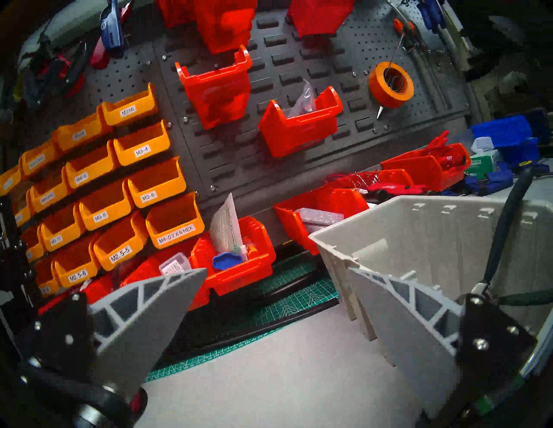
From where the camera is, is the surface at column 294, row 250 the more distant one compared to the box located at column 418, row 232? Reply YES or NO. YES
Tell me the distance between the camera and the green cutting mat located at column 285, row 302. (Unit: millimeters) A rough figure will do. 362
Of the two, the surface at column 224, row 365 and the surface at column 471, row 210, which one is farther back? surface at column 224, row 365
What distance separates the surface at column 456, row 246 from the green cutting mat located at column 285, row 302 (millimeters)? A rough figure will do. 268
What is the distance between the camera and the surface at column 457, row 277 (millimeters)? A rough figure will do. 207
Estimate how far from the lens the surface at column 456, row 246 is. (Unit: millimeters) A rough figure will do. 203
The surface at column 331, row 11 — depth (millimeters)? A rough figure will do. 362
